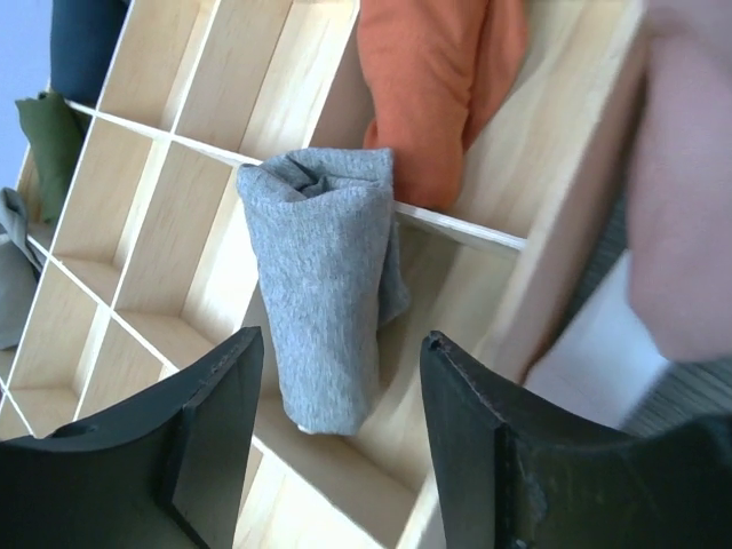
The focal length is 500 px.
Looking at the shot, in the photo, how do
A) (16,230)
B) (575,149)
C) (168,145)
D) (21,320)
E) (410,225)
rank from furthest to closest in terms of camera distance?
(21,320)
(16,230)
(168,145)
(410,225)
(575,149)

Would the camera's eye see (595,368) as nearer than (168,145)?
Yes

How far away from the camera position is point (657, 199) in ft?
0.477

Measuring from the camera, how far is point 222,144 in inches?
11.66

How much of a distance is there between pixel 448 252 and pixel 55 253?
29.1 cm

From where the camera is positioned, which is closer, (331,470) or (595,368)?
(595,368)

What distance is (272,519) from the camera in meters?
0.248

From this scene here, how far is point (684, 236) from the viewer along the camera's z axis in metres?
0.137

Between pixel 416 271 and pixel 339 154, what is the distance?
69mm

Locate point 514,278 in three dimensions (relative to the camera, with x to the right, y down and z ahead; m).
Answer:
(0.045, 0.001, 0.151)

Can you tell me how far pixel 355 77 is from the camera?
0.211 m

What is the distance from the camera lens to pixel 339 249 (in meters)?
0.162

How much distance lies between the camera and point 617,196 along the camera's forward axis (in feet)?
0.591

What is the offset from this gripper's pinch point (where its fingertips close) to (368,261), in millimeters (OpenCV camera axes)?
(9, -24, 18)

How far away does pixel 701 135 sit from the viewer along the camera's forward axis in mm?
130

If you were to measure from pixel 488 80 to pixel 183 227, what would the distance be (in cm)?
19.3

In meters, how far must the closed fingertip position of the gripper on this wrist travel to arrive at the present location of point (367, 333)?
0.031

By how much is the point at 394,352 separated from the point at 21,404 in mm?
295

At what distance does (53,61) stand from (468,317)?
14.53 inches

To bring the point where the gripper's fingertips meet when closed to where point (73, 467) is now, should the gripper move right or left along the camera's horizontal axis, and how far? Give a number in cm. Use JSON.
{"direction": "left", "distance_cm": 2.0}

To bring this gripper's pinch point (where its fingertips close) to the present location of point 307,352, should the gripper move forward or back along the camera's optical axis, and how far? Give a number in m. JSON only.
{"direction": "forward", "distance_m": 0.034}

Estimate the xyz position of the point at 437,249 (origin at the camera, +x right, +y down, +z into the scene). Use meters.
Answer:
(0.031, -0.011, 0.218)

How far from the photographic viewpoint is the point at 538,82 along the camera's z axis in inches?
8.01

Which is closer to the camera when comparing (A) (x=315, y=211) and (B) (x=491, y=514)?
(B) (x=491, y=514)

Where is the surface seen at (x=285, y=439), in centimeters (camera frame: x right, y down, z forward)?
(-3.4, 7.0, 20.7)

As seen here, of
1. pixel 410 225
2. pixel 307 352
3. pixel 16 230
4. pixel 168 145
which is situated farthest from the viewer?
pixel 16 230

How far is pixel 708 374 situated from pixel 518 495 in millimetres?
128
